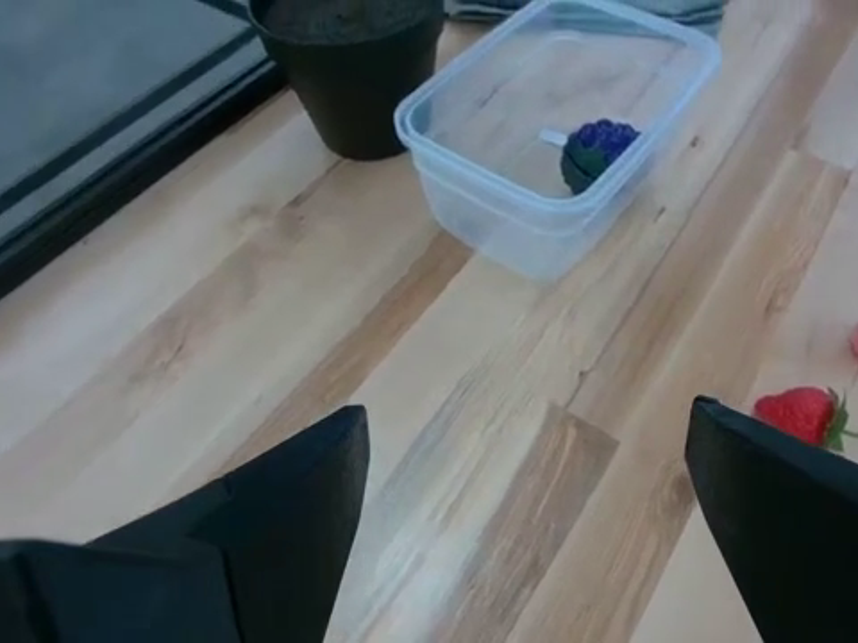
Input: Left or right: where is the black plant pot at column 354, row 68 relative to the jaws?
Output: Easy: left.
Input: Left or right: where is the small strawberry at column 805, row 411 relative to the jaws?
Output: Easy: right.
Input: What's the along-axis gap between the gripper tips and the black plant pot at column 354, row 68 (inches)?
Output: Approximately 11 inches.
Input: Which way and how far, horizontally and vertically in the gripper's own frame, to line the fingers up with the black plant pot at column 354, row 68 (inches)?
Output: The in-plane displacement from the gripper axis to the black plant pot at column 354, row 68 amounts to 3 inches to the left and 3 inches up.
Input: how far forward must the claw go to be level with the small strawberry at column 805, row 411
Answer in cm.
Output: Approx. 15 centimetres.
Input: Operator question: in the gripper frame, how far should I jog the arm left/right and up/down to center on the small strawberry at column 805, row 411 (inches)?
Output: Move the gripper 6 inches to the right and 3 inches down.
